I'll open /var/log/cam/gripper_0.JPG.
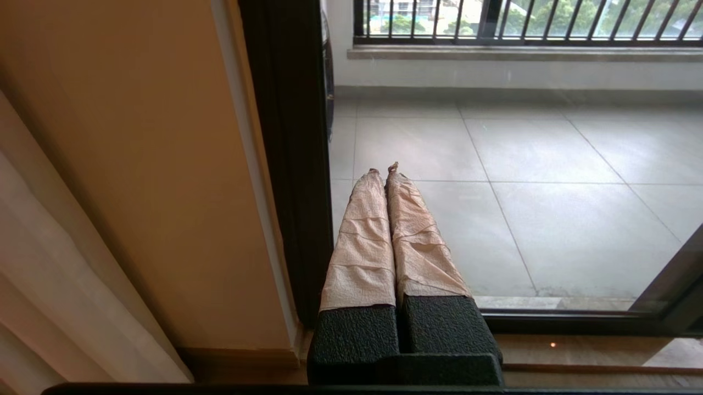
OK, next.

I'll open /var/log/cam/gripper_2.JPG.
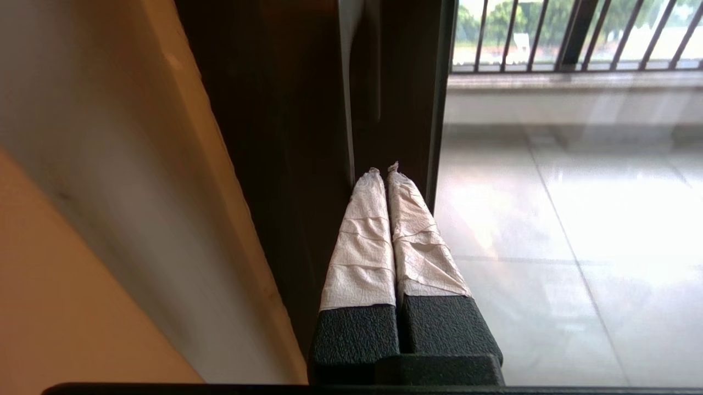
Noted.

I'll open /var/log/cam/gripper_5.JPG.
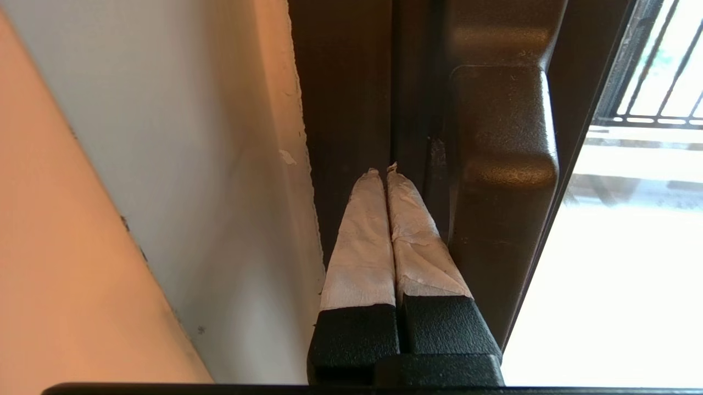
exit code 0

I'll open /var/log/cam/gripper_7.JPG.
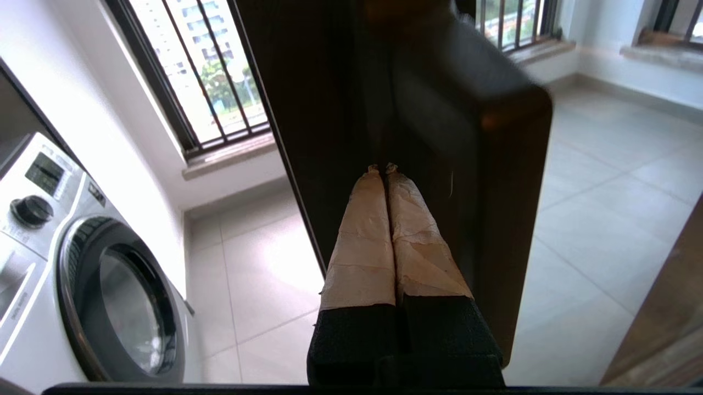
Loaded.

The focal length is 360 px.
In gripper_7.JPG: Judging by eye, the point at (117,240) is 90 cm from the camera.
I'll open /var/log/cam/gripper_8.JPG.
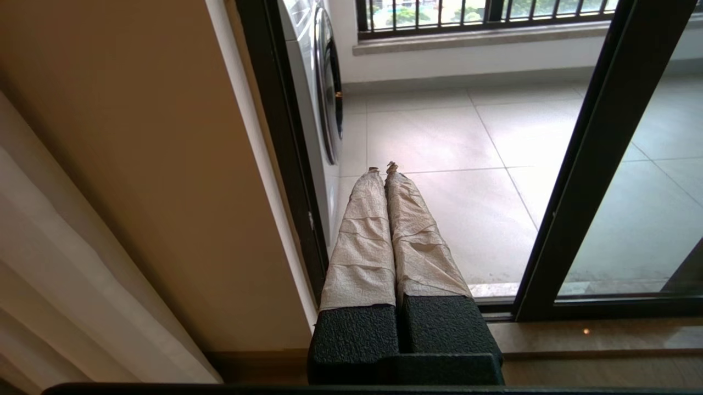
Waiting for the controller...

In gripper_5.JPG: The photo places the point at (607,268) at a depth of 141 cm.
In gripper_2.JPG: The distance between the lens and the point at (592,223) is 145 cm.
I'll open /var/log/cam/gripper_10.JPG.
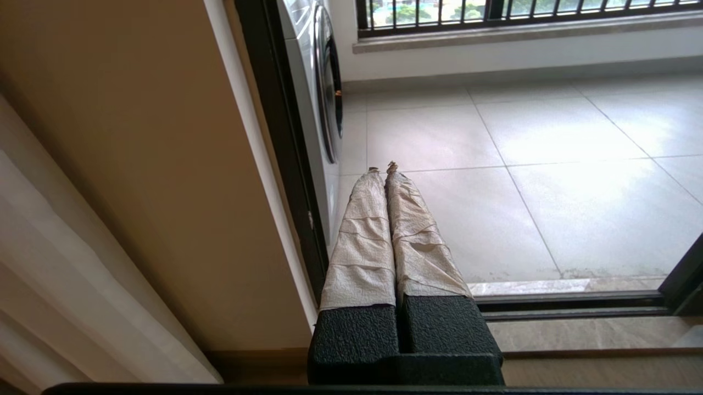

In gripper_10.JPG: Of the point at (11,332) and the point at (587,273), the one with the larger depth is the point at (587,273).
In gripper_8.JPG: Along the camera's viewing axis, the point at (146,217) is 59 cm out.
